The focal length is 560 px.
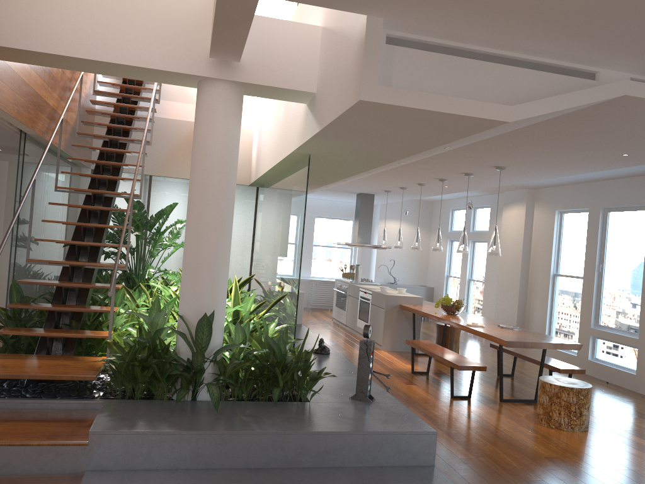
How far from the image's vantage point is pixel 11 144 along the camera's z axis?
6408 millimetres

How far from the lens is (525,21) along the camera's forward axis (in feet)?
9.21

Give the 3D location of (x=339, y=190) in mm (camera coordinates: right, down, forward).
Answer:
(323, -957, 10412)

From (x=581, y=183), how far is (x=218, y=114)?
6229 millimetres

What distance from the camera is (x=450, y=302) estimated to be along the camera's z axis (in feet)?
24.4

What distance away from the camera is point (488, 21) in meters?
2.84

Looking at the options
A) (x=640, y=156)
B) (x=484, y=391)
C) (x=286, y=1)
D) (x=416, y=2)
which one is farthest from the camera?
(x=286, y=1)

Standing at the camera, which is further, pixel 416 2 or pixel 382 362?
pixel 382 362

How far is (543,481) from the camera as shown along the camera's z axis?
12.7ft

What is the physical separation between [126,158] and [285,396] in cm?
498

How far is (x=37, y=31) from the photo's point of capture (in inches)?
140

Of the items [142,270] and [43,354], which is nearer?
[43,354]

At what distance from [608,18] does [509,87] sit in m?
0.65

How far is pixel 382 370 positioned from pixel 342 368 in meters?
1.87

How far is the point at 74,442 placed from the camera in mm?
3067

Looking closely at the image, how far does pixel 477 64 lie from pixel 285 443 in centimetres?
248

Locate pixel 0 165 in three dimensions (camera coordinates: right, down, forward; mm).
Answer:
(-4362, -1038, 7578)

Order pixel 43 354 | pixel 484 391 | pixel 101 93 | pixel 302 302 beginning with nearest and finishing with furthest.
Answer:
pixel 43 354
pixel 484 391
pixel 101 93
pixel 302 302

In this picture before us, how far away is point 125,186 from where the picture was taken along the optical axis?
7835mm

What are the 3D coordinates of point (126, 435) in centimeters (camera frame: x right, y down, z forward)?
(-110, 108, 313)

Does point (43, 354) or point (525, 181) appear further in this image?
point (525, 181)

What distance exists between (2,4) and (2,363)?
7.61 feet

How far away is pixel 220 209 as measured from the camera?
3.87 meters
